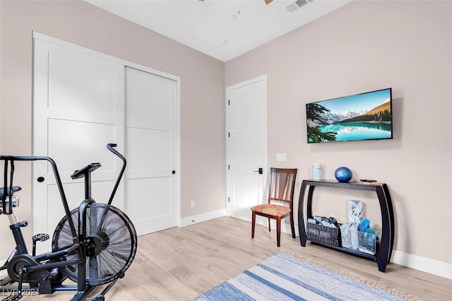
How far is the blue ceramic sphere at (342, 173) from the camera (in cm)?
244.9
